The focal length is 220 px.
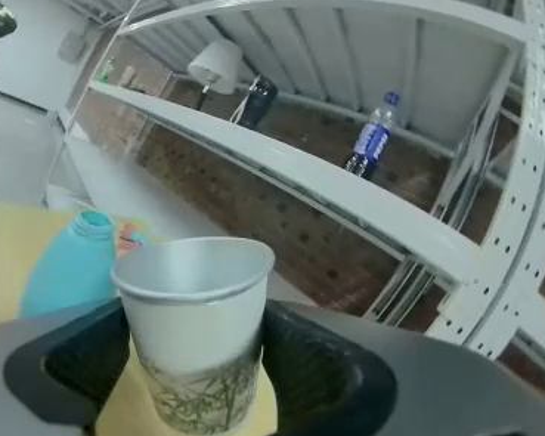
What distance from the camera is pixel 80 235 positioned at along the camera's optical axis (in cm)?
10.0

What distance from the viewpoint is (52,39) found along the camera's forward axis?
2265 millimetres

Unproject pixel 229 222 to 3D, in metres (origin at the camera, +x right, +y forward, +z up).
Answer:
(-0.224, 1.189, -0.026)

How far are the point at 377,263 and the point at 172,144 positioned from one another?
1454 millimetres

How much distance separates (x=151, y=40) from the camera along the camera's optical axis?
3.137ft

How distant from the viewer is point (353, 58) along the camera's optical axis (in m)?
0.63

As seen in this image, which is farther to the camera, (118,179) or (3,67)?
(3,67)

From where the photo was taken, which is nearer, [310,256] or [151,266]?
[151,266]

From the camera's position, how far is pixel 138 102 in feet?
2.06

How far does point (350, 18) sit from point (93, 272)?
2.423 ft

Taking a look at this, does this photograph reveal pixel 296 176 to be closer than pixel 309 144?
Yes

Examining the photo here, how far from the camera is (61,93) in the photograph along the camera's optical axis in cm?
305.1

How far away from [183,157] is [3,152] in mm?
1977

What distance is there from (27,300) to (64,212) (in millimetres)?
283

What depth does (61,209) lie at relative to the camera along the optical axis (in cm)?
95.4

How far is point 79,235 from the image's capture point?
0.10 metres

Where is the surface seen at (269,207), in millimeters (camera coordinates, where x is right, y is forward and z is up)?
(-13, 1114, 49)

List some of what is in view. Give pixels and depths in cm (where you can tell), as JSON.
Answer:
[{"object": "cup", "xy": [195, 327]}, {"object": "plastic bottle", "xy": [369, 139], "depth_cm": 44.8}]
